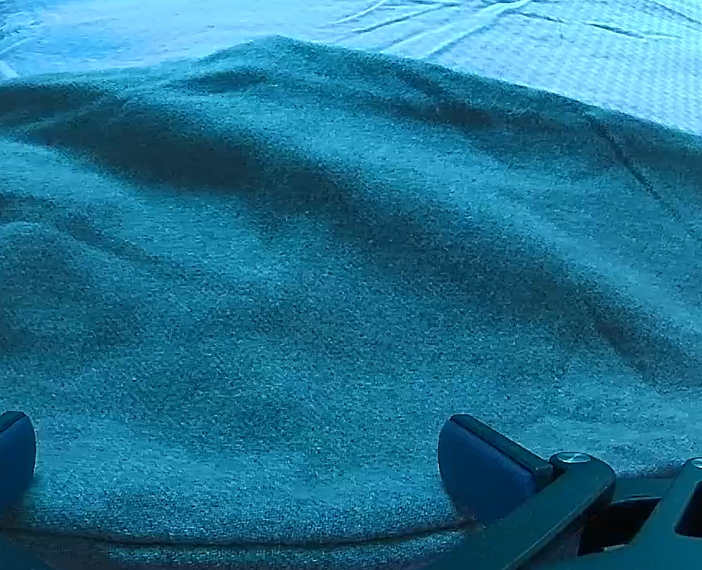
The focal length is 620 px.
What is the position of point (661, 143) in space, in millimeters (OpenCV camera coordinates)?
(161, -69, 281)

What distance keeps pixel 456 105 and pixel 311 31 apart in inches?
5.15

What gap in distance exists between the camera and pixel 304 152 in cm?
23.9

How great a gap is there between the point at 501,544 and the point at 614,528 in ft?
0.09

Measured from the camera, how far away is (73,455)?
15.6cm

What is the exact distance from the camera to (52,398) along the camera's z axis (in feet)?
0.55

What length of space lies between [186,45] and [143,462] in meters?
0.27

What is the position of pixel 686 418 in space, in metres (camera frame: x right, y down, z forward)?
(0.119, 0.046, 0.189)

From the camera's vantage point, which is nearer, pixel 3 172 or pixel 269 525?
pixel 269 525

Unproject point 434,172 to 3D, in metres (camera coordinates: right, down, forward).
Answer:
(0.034, -0.045, 0.245)

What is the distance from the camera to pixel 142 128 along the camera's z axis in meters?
0.25

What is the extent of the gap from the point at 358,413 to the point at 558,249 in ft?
0.34

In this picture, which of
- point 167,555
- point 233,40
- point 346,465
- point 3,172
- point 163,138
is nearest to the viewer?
point 167,555

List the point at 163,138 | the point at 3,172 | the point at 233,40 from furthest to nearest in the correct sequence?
the point at 233,40 → the point at 163,138 → the point at 3,172

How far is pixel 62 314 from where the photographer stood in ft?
0.61

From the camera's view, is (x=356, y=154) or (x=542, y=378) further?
(x=356, y=154)

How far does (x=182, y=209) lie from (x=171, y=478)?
0.11 meters

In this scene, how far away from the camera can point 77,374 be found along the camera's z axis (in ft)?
0.58

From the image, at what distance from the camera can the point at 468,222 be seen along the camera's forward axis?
0.744 feet

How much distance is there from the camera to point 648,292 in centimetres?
22.6

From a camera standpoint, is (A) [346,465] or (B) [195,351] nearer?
(A) [346,465]

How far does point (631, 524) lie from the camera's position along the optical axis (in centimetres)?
8.9

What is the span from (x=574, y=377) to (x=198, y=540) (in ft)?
0.42
